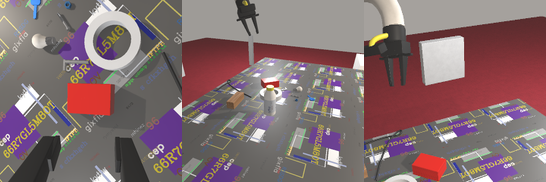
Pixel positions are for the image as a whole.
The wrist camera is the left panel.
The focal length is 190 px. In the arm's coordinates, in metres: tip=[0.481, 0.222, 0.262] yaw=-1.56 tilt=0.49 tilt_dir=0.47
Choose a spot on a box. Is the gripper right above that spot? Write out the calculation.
Box: pixel (91, 98)
Going straight down, the gripper lands at: (132, 103)
Gap right in the picture ≈ -0.078 m
Gap up in the picture ≈ 0.009 m
Picture right, in the arm's axes = (cos(yaw), sin(yaw)) = (cos(-1.56), sin(-1.56)) = (0.011, -1.000)
Picture up, in the arm's axes = (-sin(yaw), cos(yaw)) = (1.000, 0.011)
Move = gap right × picture right + gap up × picture up = -0.078 × (0.011, -1.000) + 0.009 × (1.000, 0.011) = (0.008, 0.078) m
Goal = tip + move = (0.481, 0.222) + (0.008, 0.078) = (0.489, 0.300) m
Length of the move = √(0.008² + 0.078²) = 0.078 m
Lined up (within 0.02 m)? 0.078 ≥ 0.02, so no
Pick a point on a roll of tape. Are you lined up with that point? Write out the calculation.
Roll of tape: pixel (106, 22)
Going straight down, the gripper lands at: (132, 103)
Gap right in the picture ≈ -0.055 m
Gap up in the picture ≈ 0.159 m
Picture right, in the arm's axes = (cos(yaw), sin(yaw)) = (cos(-1.56), sin(-1.56)) = (0.011, -1.000)
Picture up, in the arm's axes = (-sin(yaw), cos(yaw)) = (1.000, 0.011)
Move = gap right × picture right + gap up × picture up = -0.055 × (0.011, -1.000) + 0.159 × (1.000, 0.011) = (0.158, 0.057) m
Goal = tip + move = (0.481, 0.222) + (0.158, 0.057) = (0.639, 0.279) m
Length of the move = √(0.158² + 0.057²) = 0.168 m
Lined up (within 0.02 m)? 0.168 ≥ 0.02, so no
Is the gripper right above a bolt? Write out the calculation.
Bolt: pixel (63, 22)
Going straight down, the gripper lands at: (132, 103)
Gap right in the picture ≈ -0.152 m
Gap up in the picture ≈ 0.170 m
Picture right, in the arm's axes = (cos(yaw), sin(yaw)) = (cos(-1.56), sin(-1.56)) = (0.011, -1.000)
Picture up, in the arm's axes = (-sin(yaw), cos(yaw)) = (1.000, 0.011)
Move = gap right × picture right + gap up × picture up = -0.152 × (0.011, -1.000) + 0.170 × (1.000, 0.011) = (0.168, 0.154) m
Goal = tip + move = (0.481, 0.222) + (0.168, 0.154) = (0.649, 0.376) m
Length of the move = √(0.168² + 0.154²) = 0.228 m
Lined up (within 0.02 m)? 0.228 ≥ 0.02, so no
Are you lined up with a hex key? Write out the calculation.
Hex key: pixel (74, 62)
Going straight down, the gripper lands at: (132, 103)
Gap right in the picture ≈ -0.127 m
Gap up in the picture ≈ 0.084 m
Picture right, in the arm's axes = (cos(yaw), sin(yaw)) = (cos(-1.56), sin(-1.56)) = (0.011, -1.000)
Picture up, in the arm's axes = (-sin(yaw), cos(yaw)) = (1.000, 0.011)
Move = gap right × picture right + gap up × picture up = -0.127 × (0.011, -1.000) + 0.084 × (1.000, 0.011) = (0.083, 0.128) m
Goal = tip + move = (0.481, 0.222) + (0.083, 0.128) = (0.564, 0.350) m
Length of the move = √(0.083² + 0.128²) = 0.153 m
Lined up (within 0.02 m)? 0.153 ≥ 0.02, so no
